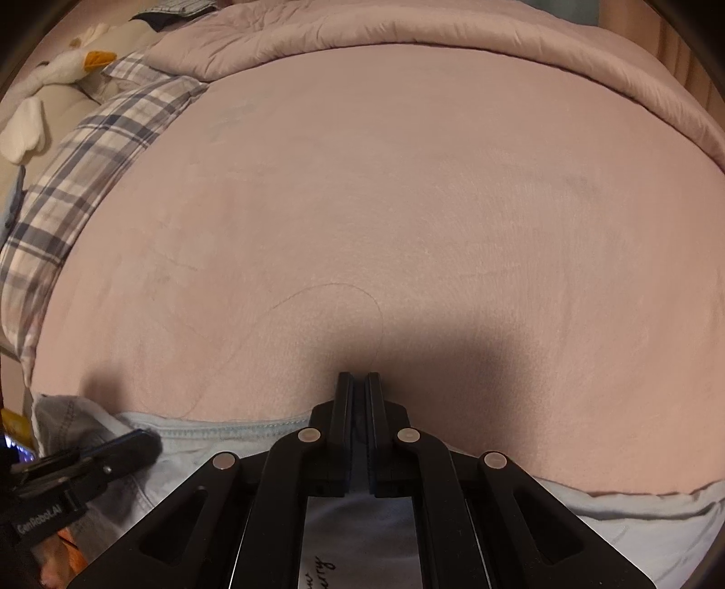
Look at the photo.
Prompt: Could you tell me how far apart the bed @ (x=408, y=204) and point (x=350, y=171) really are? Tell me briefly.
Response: 5cm

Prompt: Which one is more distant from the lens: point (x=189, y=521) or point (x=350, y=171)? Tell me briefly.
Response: That's point (x=350, y=171).

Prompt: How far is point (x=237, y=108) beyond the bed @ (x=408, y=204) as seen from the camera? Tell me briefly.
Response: Looks like 14cm.

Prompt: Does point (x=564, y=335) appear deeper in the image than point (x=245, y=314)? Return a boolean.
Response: False

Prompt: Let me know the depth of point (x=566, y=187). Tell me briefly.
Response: 13cm or so.

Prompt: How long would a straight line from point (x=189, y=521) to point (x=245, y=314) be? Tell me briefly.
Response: About 10cm, straight-line.

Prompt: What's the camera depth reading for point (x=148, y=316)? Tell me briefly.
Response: It's roughly 14cm from the lens.

